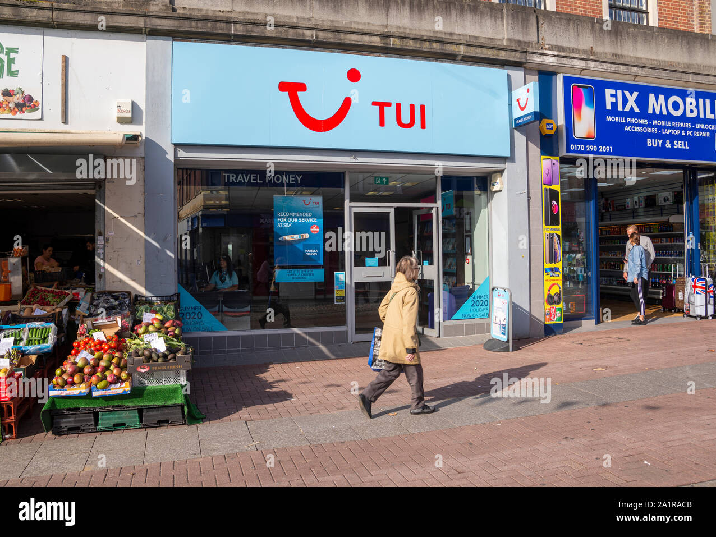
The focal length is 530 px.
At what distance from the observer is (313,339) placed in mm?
9332

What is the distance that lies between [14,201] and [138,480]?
8414 mm

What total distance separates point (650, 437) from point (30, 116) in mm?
8965

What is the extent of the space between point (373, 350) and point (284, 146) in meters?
4.19

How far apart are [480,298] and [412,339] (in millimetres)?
5139

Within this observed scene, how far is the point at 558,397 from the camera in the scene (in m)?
6.40

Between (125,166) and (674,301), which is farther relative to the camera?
(674,301)

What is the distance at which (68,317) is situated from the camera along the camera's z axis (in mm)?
7879

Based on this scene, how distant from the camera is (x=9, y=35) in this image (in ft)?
25.6

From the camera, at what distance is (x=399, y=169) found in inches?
383

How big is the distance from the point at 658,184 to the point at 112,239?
12953 mm

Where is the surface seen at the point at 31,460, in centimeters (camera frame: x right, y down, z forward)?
(-296, 174, 478)

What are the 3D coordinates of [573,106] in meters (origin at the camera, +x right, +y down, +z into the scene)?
(4.30, -3.24, 10.60)

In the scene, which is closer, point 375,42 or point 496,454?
point 496,454

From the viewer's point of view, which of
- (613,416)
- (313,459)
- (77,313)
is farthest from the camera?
(77,313)

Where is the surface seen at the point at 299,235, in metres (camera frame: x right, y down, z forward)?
(-1.02, -0.58, 9.32)

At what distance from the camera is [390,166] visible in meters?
9.48

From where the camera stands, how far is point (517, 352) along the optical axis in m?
9.08

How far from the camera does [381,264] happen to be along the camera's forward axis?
9.75 meters

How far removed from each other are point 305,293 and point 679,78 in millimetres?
9452

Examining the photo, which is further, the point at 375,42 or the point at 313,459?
the point at 375,42

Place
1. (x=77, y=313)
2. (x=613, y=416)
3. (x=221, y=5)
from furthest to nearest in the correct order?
(x=221, y=5)
(x=77, y=313)
(x=613, y=416)

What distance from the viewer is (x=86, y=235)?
14.8m
